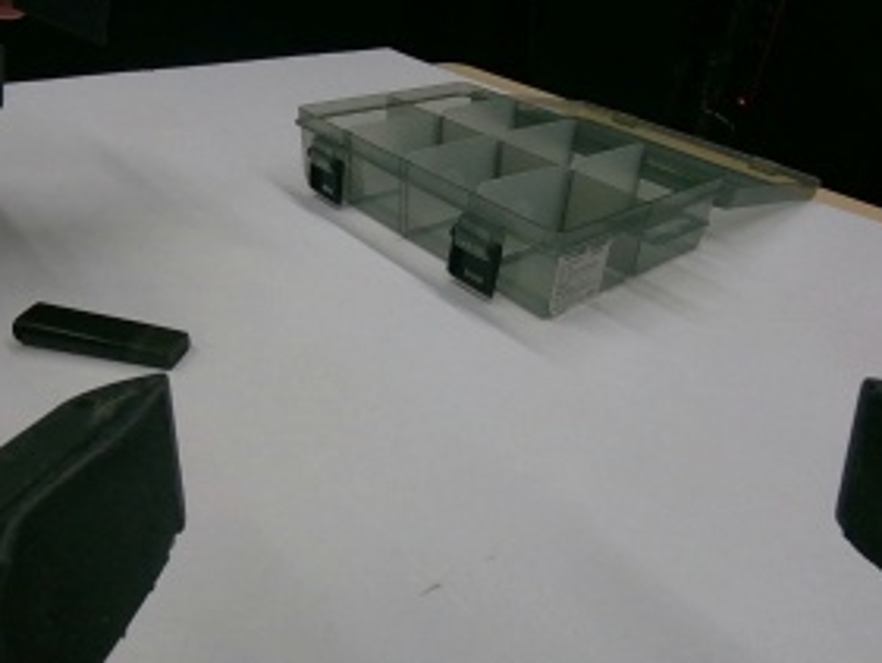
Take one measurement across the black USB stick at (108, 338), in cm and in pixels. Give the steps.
Physical span ≈ 6.2 cm
Edge pixels: (17, 320), (183, 353)
Apparent span = √((183 − 17)² + (353 − 320)²) = 169 px
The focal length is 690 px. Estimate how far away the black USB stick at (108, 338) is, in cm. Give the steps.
Depth = focal length × physical span / apparent span = 690 × 6.2 / 169 = 25.3 cm
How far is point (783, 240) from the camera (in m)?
0.379
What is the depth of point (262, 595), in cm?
17.4
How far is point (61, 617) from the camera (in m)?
0.061
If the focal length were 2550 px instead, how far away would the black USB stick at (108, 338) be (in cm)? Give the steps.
Depth = focal length × physical span / apparent span = 2550 × 6.2 / 169 = 93.6 cm
